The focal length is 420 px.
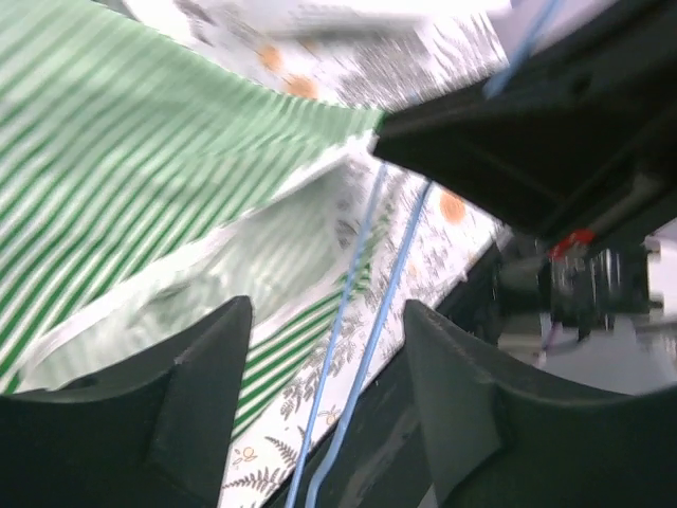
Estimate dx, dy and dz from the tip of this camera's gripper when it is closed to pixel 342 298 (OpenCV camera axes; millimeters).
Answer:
(12, 17, 209)

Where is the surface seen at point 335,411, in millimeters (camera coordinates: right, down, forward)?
(5, 128, 347)

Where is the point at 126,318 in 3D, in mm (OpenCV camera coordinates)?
(-124, 37, 251)

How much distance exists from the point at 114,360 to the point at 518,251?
44.6cm

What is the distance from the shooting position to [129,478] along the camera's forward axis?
2.55 inches

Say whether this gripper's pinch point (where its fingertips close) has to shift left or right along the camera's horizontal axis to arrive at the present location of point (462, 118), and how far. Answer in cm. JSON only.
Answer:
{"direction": "right", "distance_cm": 5.1}

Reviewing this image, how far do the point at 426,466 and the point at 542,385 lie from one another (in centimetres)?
36.7

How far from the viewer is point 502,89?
5.90 inches

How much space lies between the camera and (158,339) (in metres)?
0.27

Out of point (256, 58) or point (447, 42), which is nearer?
point (256, 58)

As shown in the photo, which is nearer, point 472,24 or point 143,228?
point 143,228

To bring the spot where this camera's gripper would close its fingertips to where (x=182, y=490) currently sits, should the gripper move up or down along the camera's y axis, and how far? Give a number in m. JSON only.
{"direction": "down", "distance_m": 0.028}

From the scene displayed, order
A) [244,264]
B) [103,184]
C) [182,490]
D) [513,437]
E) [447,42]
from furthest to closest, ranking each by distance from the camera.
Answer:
[447,42] > [244,264] > [103,184] > [182,490] > [513,437]

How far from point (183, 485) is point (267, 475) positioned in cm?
25.6

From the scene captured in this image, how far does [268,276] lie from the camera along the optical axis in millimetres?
328

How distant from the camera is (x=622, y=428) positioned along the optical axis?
1.64 inches

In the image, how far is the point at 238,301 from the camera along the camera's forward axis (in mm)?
140

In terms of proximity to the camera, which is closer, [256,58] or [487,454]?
[487,454]

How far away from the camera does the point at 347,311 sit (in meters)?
0.36

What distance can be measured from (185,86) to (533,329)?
0.46 m

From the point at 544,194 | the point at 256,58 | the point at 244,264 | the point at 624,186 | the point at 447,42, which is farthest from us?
the point at 447,42

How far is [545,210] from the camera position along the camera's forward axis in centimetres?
16.9

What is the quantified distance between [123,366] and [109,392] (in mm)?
21

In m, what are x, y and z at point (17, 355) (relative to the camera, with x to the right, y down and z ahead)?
(-0.175, 0.054, 0.229)

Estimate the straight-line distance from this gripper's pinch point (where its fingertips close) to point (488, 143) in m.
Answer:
0.09

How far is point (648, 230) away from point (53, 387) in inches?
11.67

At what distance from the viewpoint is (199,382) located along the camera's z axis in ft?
0.30
